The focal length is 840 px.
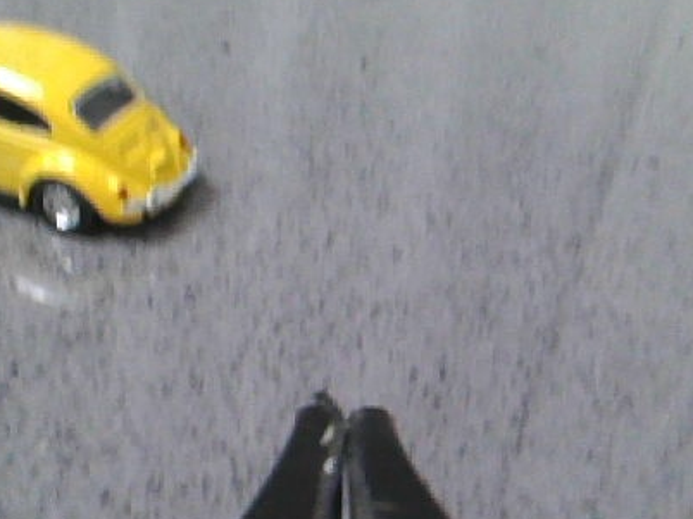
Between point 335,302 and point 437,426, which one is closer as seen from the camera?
point 437,426

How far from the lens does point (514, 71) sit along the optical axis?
1.256 feet

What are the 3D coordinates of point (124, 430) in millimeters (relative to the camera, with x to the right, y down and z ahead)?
(-48, 37, 186)

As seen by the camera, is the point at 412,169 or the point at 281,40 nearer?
the point at 412,169

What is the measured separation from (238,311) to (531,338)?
0.259ft

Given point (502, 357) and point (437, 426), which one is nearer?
point (437, 426)

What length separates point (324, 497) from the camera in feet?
0.29

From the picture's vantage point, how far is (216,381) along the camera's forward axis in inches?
7.91

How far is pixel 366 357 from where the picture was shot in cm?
21.4

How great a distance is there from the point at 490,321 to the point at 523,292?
0.02 m

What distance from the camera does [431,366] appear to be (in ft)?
0.70

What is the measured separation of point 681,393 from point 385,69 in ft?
0.66

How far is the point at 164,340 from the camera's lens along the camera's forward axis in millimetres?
210

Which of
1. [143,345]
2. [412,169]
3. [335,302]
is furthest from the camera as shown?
[412,169]

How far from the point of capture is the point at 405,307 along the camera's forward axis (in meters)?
0.23

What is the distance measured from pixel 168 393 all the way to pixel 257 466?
0.096 ft

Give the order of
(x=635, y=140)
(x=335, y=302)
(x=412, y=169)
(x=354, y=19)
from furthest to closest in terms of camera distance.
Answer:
(x=354, y=19), (x=635, y=140), (x=412, y=169), (x=335, y=302)

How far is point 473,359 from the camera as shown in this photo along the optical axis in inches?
8.62

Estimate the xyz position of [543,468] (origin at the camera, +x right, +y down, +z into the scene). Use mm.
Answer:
(44, 47, 192)

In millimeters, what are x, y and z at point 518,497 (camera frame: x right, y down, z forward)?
(37, 51, 184)

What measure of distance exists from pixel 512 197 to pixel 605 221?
0.104ft

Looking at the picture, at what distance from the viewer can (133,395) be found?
7.64 inches

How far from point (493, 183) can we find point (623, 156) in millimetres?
65
